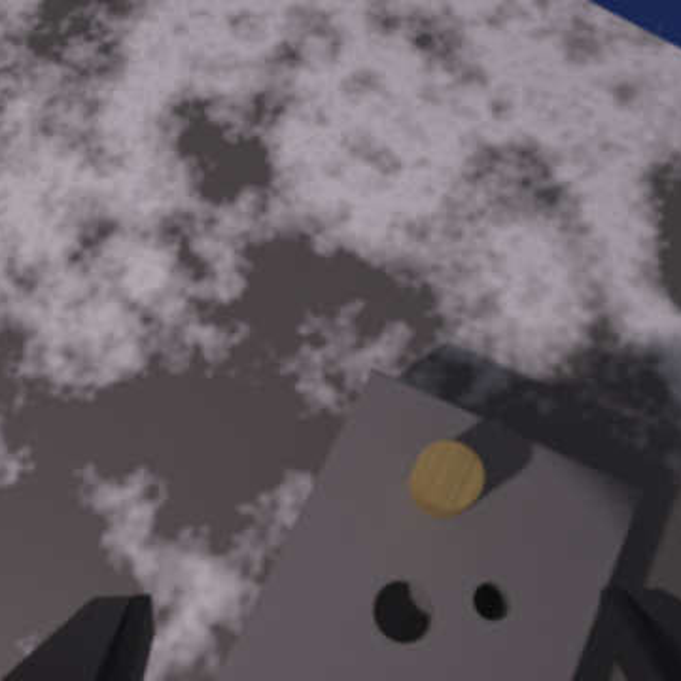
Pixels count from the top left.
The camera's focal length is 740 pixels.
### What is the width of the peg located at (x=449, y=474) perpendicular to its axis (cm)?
1.5

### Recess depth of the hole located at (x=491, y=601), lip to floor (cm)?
1.3

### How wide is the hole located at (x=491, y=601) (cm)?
0.8

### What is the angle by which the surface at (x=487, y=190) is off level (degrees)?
0

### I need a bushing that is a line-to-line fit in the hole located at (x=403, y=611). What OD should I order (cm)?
1.3

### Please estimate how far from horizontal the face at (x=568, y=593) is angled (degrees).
0

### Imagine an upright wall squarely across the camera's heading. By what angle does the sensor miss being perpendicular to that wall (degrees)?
20

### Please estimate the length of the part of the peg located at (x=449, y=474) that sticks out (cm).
1.6

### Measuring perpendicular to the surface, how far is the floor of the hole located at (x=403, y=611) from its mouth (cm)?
1.0

